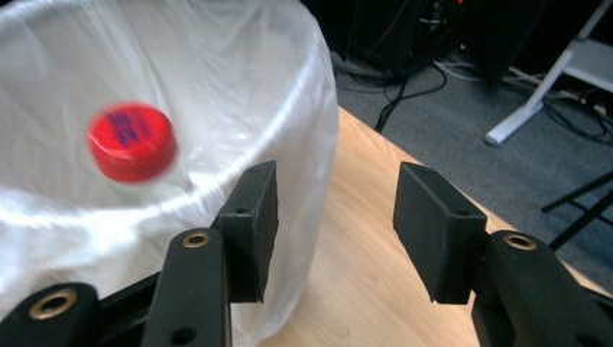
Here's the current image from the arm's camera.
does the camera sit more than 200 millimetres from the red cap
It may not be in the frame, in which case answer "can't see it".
nope
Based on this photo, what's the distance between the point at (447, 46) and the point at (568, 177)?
Looks like 966 millimetres.
